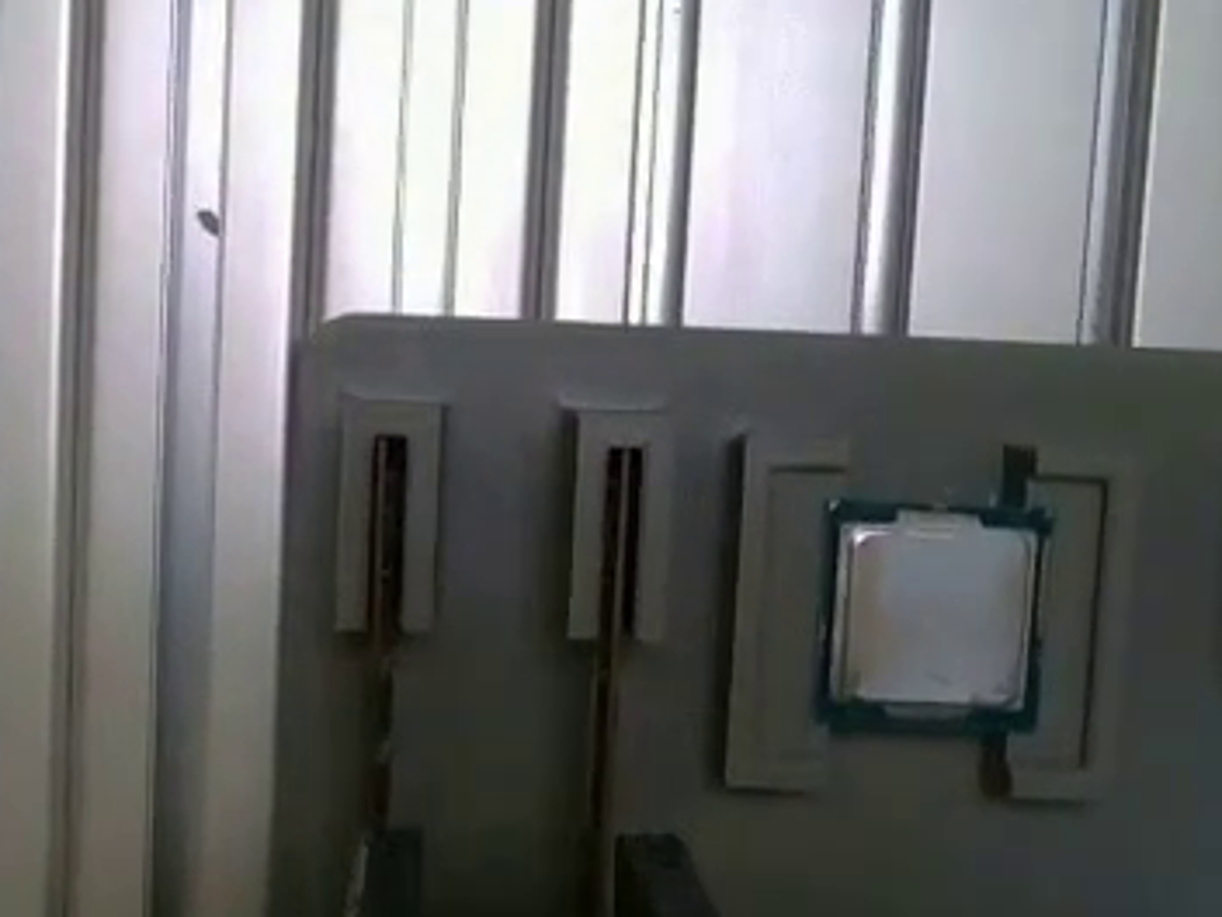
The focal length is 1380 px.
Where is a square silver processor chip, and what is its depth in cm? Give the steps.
Location: (932, 609)
Opposite edges: (930, 721), (939, 513)
Apparent size = sqrt((939 - 930)^2 + (721 - 513)^2) = 208 px
True size: about 3.4 cm
Depth = focal length * true size / apparent size = 1380 * 3.4 / 208 = 22.6 cm
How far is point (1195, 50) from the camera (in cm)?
23.2
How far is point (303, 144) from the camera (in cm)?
23.4
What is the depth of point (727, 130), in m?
0.23
